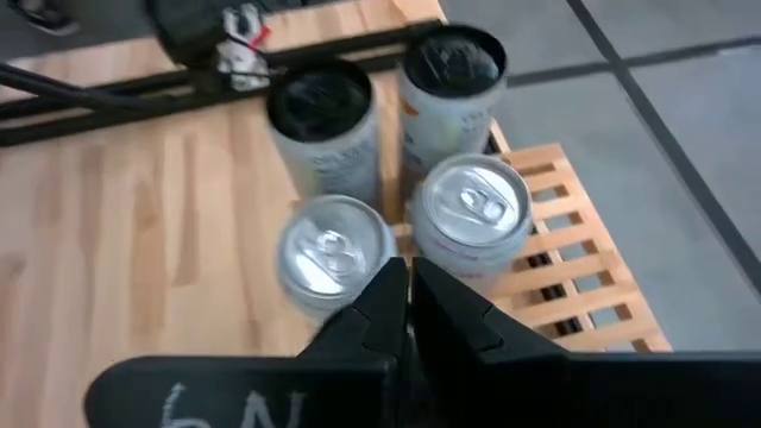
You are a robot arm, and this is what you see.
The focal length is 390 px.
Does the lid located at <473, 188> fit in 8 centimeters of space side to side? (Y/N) Y
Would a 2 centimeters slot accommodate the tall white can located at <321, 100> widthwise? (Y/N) N
